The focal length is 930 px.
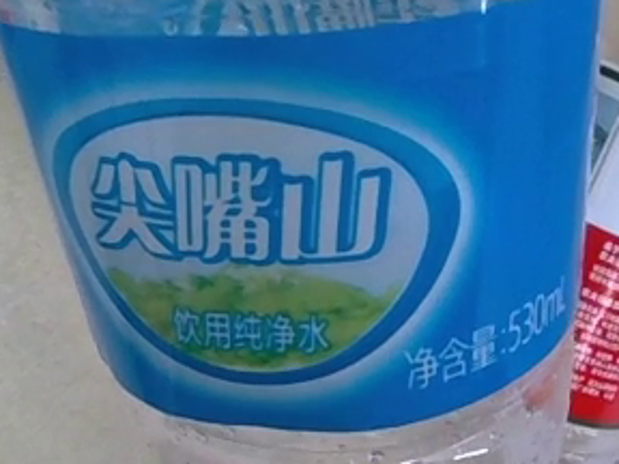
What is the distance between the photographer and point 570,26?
9.0 centimetres

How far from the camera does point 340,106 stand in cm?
8.5

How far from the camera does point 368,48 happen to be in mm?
83

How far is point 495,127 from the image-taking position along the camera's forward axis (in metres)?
0.09

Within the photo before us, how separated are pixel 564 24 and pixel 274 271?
3.7 cm

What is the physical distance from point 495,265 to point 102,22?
0.144 feet

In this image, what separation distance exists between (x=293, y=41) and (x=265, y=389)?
3.6 cm

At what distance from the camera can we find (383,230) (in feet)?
0.29

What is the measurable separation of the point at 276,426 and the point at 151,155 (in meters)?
0.03

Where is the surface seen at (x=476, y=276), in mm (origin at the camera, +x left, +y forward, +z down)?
(-17, 94, 5)

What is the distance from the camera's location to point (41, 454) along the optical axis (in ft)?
0.84

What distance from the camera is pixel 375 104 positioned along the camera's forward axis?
0.279 ft

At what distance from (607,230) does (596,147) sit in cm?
2.2

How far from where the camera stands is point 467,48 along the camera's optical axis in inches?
3.32

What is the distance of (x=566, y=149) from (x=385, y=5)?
27mm

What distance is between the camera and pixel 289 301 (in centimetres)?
9.3

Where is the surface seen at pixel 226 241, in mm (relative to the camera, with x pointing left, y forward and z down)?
(8, 91, 1)

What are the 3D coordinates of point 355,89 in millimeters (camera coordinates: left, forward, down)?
(-4, 84, -12)
